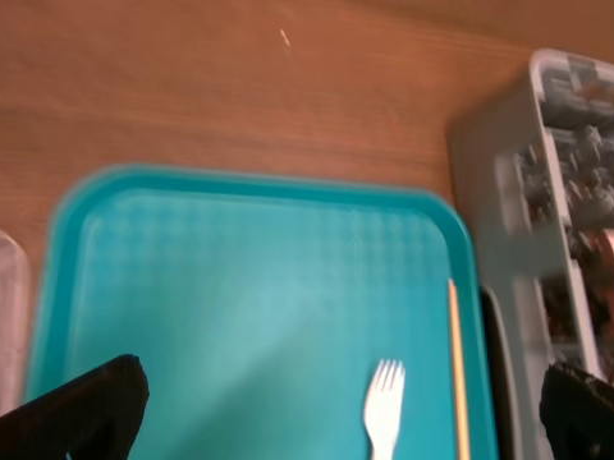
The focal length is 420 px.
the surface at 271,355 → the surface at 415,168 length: 8.0 inches
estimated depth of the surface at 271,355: 11.4 inches
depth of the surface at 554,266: 10.3 inches
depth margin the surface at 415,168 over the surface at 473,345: 2.0 inches
